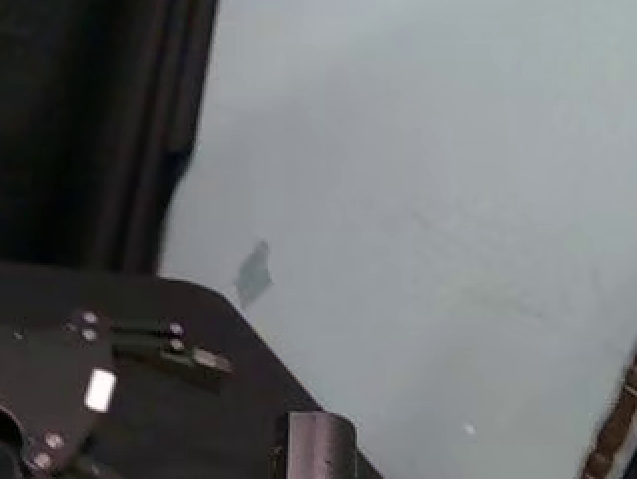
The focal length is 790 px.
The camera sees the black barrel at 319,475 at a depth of 16.3 cm.
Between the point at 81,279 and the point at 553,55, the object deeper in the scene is the point at 81,279.
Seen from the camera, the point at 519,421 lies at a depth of 48.9 cm.
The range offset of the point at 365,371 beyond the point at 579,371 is 17.0 cm.
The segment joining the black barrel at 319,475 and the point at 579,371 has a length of 33.2 cm.
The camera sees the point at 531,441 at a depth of 48.0 cm.
